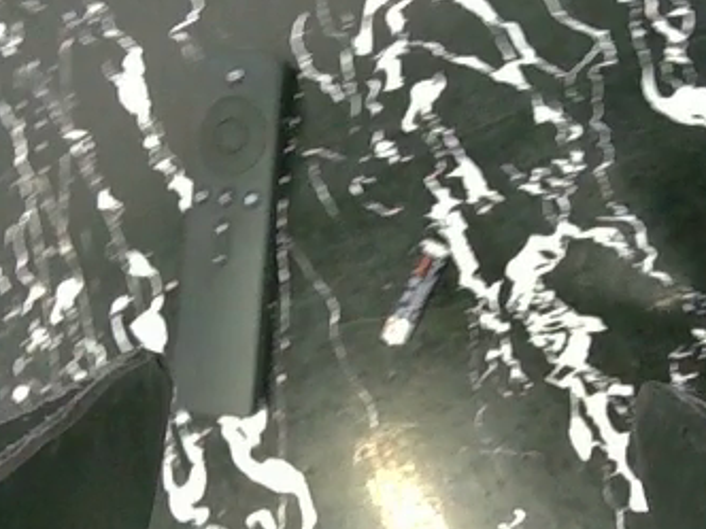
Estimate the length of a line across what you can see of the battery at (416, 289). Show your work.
Real span ≈ 4.3 cm
Opposite edges: (389, 345), (438, 247)
Apparent span = sqrt((438 - 389)^2 + (345 - 247)^2) = 110 px
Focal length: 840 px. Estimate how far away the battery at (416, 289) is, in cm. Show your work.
Distance from the camera = focal length * real span / apparent span = 840 * 4.3 / 110 = 32.8 cm
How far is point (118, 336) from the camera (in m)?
0.376
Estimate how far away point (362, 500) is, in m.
0.339
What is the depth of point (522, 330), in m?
0.317
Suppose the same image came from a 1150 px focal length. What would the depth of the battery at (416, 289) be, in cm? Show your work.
Distance from the camera = focal length * real span / apparent span = 1150 * 4.3 / 110 = 45.0 cm
